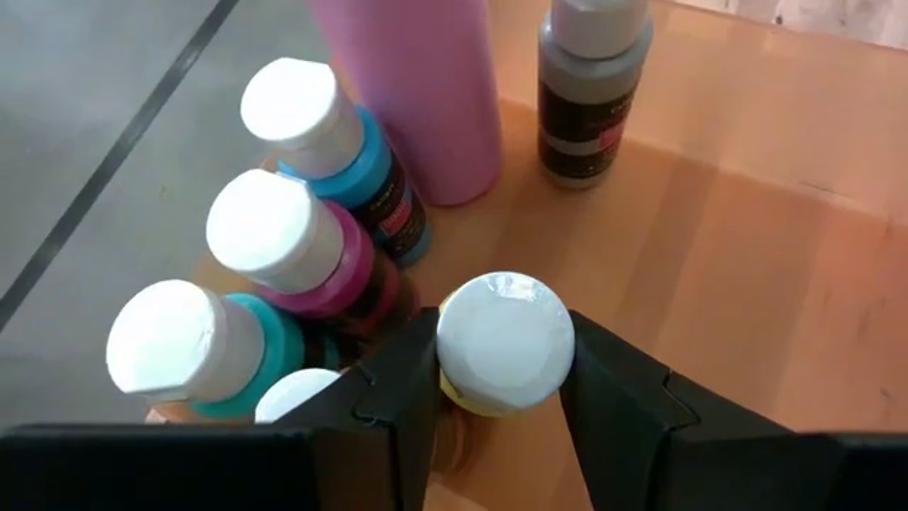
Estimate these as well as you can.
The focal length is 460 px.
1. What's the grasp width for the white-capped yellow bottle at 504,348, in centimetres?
Just about 2.7 centimetres.
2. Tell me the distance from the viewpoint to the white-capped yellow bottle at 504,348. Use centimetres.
It's about 8.8 centimetres away.
